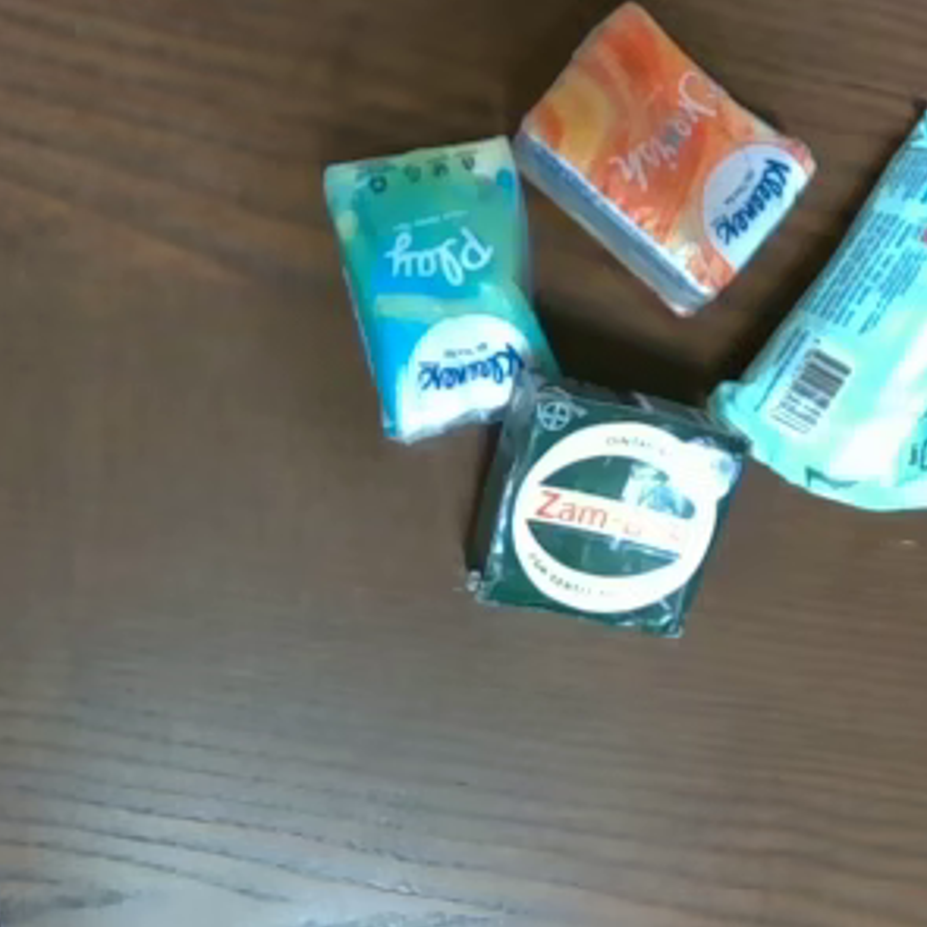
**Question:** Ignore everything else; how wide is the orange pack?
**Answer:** 72 mm

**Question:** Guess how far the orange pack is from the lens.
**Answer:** 283 mm

